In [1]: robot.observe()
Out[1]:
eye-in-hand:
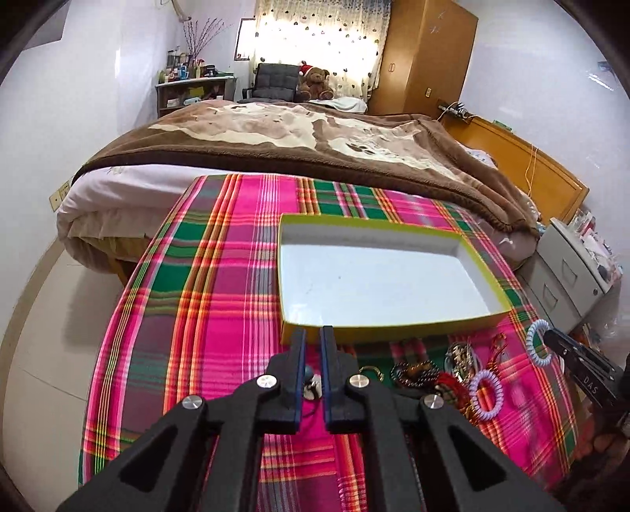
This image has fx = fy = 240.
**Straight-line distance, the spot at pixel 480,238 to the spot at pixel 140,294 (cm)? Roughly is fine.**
55 cm

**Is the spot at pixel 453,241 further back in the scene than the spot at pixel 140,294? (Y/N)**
Y

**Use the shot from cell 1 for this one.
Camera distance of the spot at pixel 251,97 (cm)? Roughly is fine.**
187 cm

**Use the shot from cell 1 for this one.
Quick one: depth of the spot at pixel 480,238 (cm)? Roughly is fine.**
40 cm

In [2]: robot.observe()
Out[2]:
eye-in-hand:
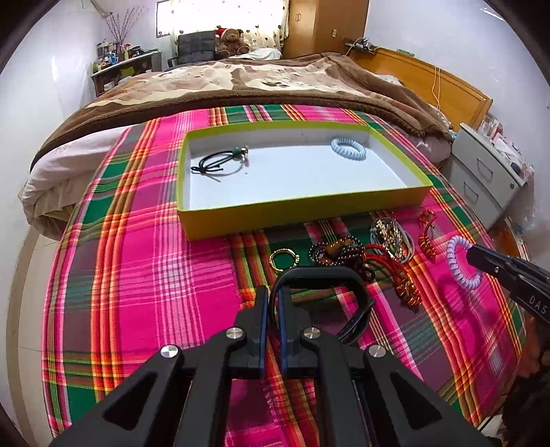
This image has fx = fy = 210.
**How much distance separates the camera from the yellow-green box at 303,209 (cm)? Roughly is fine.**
17 cm

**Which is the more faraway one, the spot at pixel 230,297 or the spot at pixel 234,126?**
the spot at pixel 234,126

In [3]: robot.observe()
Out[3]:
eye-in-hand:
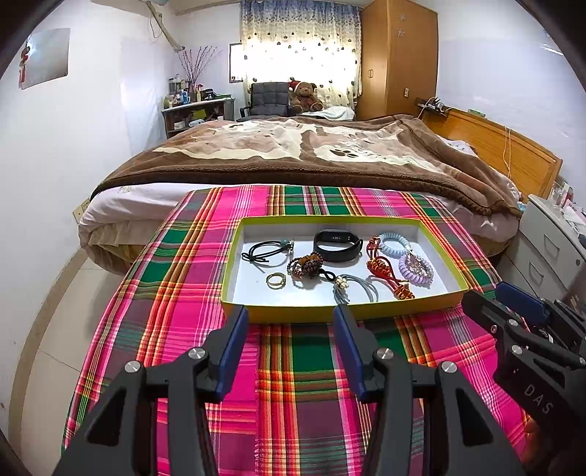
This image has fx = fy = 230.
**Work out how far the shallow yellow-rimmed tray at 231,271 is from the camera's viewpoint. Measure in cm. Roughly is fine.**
24 cm

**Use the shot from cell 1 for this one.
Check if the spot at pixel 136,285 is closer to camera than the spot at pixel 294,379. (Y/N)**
N

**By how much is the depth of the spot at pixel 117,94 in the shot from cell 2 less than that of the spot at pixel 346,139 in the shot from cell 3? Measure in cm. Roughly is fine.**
57 cm

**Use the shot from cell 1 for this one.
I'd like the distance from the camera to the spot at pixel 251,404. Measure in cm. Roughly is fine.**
7 cm

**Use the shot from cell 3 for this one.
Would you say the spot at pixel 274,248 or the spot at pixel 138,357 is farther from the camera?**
the spot at pixel 274,248

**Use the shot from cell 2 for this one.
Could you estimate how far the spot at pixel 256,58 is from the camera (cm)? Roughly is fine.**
163 cm

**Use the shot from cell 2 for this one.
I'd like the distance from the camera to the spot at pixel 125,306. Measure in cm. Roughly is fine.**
12 cm

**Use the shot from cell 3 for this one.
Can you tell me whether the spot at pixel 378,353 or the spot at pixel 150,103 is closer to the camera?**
the spot at pixel 378,353

